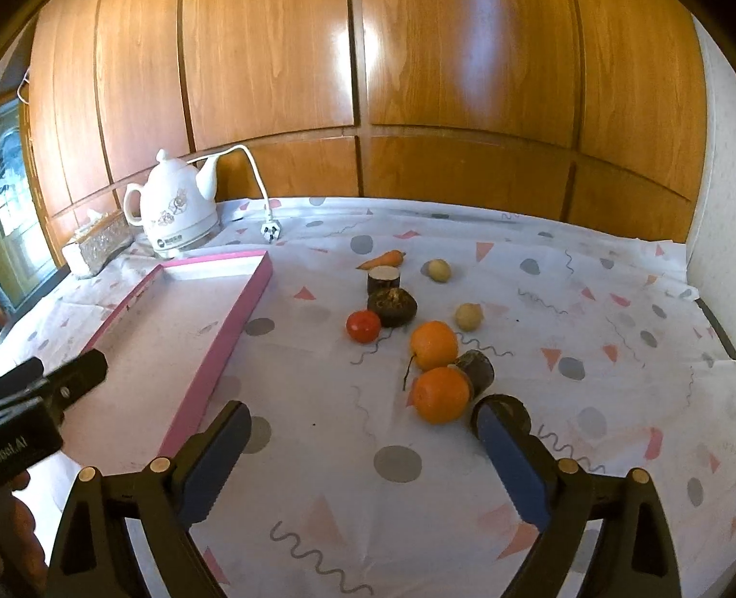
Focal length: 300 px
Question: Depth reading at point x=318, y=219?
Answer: 49.3 cm

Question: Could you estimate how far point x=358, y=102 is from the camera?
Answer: 42.2 cm

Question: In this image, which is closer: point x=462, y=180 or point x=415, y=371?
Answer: Point x=415, y=371

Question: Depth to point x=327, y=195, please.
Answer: 52.5 cm

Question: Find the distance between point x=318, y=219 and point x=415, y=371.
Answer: 35.1 cm

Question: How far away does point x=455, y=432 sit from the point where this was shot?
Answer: 18.0 cm

